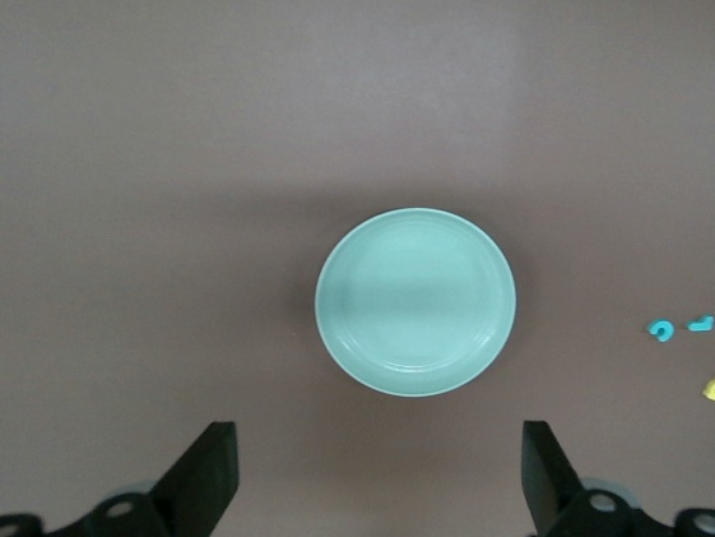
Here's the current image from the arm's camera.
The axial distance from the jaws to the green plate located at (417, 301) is 348 mm.
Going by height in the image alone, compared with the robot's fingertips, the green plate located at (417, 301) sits higher.
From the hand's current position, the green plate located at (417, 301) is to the right.
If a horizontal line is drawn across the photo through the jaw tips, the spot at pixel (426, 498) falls below it.
